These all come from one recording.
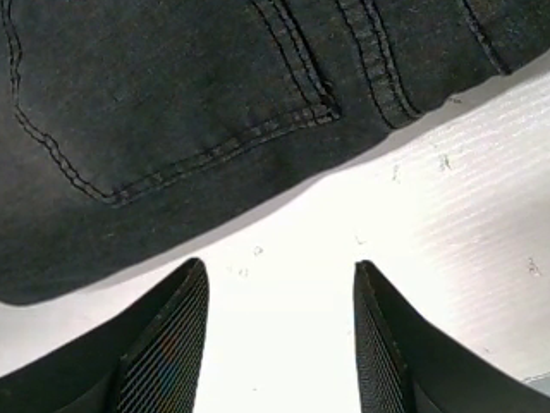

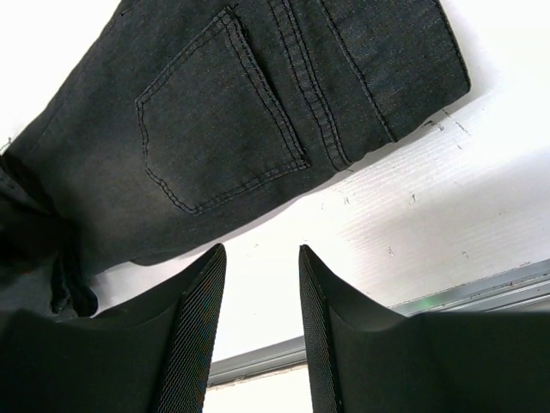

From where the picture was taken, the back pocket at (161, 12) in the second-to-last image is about 9.8in away.
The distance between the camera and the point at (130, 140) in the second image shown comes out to 11.8in.
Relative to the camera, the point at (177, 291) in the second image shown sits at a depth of 3.6in.
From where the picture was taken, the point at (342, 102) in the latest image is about 8.9in away.
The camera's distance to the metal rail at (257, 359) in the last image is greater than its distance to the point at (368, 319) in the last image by 12.1in.
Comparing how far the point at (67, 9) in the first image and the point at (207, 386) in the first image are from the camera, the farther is the point at (207, 386) in the first image.
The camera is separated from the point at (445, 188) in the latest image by 9.7in.
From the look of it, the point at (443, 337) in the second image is 1.3in from the camera.
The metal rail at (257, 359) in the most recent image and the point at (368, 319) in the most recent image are 13.4in apart.
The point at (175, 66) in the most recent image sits 10.0in from the camera.
